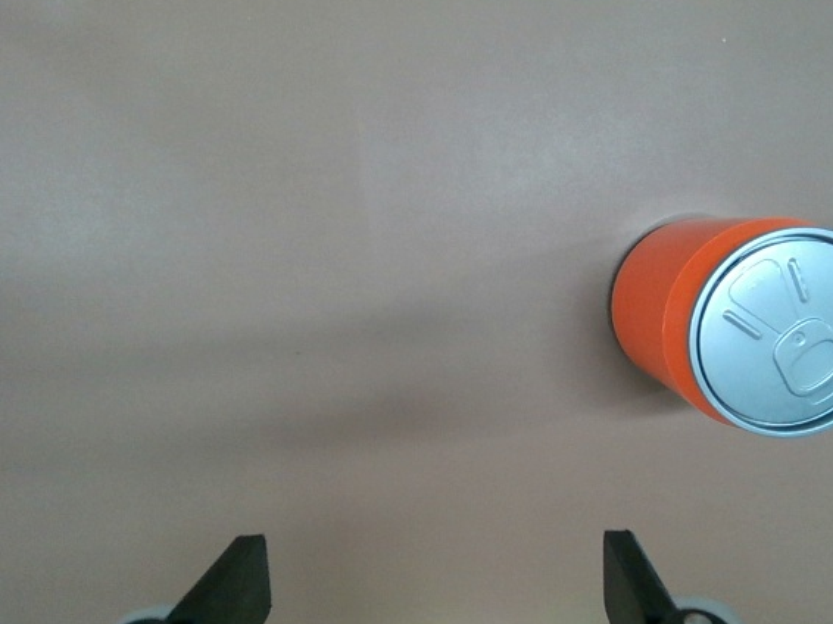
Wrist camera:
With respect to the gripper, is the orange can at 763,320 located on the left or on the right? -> right
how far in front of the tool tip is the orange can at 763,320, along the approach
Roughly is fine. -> 27 cm
